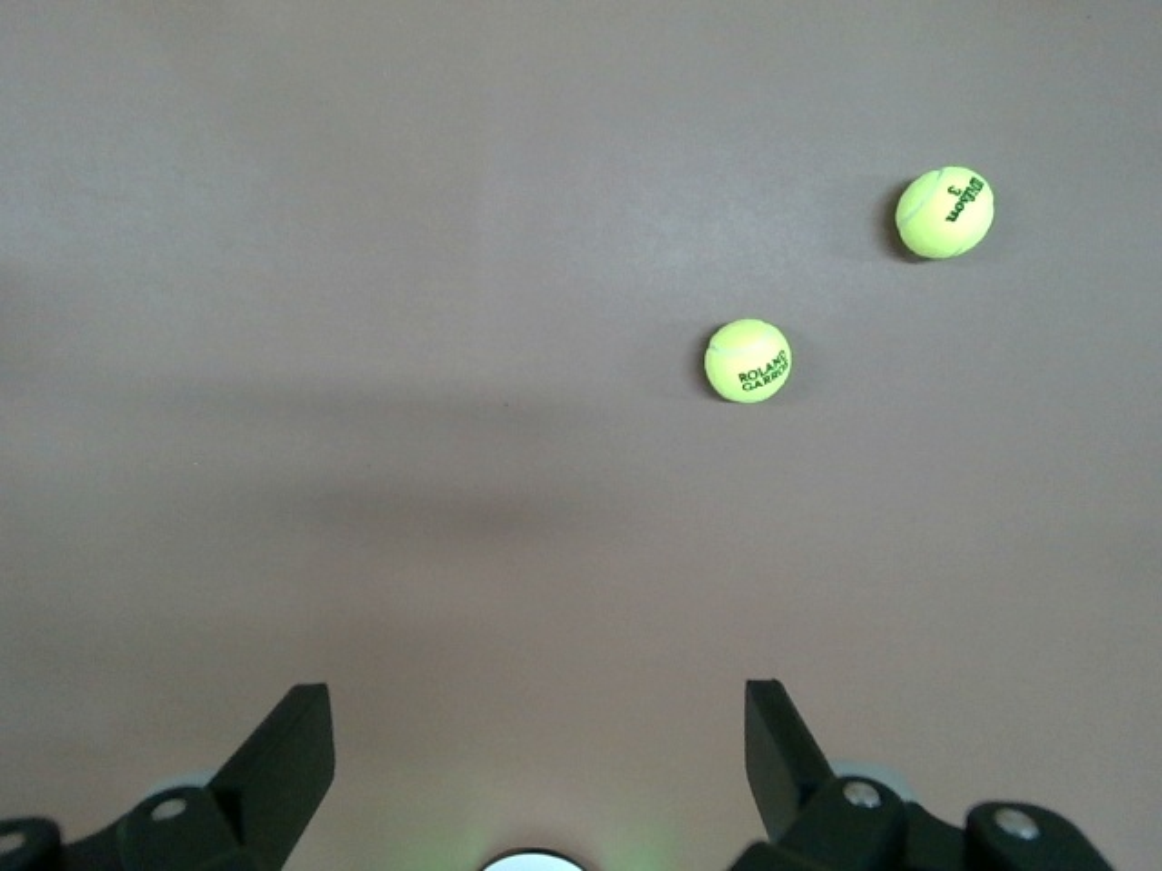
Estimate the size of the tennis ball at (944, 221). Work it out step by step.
Physical size: about 6.8 cm
Edge pixels: (944, 167), (944, 258)
Size in the image = 258 - 167 = 91 px
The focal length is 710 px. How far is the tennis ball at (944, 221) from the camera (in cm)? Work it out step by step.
Depth = focal length * physical size / size in the image = 710 * 6.8 / 91 = 53.1 cm
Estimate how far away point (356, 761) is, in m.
0.69
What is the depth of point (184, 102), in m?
0.58
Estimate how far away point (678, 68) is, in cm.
56.8
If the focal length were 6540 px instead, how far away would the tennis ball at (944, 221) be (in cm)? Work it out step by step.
Depth = focal length * physical size / size in the image = 6540 * 6.8 / 91 = 488.7 cm
